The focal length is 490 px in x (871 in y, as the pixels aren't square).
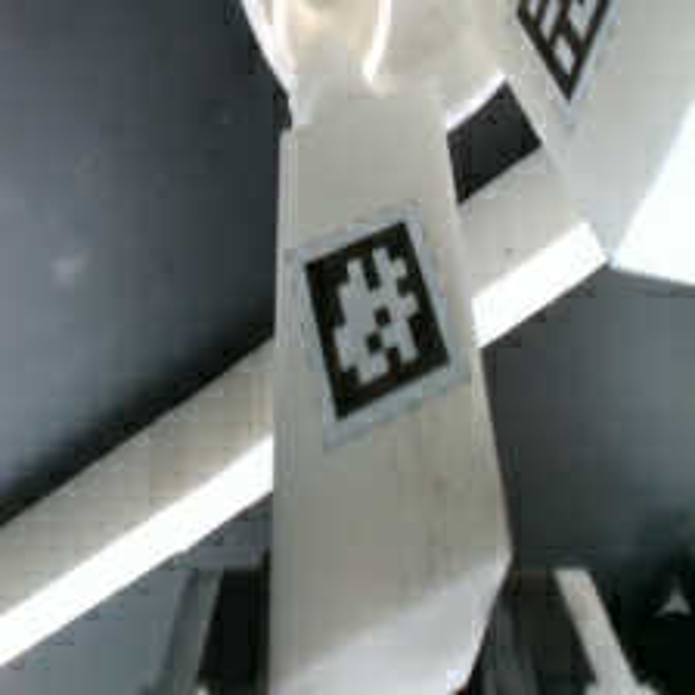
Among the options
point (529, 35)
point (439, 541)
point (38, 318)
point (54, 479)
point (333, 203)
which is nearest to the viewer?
point (439, 541)

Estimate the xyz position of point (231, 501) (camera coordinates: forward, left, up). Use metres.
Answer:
(0.221, 0.055, -0.040)

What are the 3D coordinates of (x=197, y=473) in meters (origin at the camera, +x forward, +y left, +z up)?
(0.217, 0.069, -0.033)

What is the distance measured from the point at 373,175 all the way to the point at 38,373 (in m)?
0.179

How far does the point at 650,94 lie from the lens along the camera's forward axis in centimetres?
9.4

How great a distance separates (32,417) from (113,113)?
10.2 centimetres

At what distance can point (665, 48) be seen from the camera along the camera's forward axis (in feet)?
0.299

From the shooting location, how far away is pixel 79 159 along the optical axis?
0.171 meters

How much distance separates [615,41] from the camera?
0.099 metres

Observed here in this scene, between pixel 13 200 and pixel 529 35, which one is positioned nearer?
pixel 529 35

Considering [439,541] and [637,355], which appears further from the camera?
[637,355]

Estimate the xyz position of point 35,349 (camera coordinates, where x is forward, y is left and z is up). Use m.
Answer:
(0.202, 0.130, -0.002)

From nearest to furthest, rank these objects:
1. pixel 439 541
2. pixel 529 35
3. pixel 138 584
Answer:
pixel 439 541, pixel 529 35, pixel 138 584

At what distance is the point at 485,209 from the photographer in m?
0.211

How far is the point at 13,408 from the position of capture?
0.213 meters

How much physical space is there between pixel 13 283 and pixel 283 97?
111mm

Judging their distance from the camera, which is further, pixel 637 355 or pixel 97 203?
pixel 637 355

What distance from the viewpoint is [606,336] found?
0.935 feet

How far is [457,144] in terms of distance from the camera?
0.202 m

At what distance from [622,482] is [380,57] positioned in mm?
311

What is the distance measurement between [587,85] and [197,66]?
0.395 feet

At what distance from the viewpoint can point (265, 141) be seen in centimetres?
18.2

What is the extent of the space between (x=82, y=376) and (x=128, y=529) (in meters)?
0.043
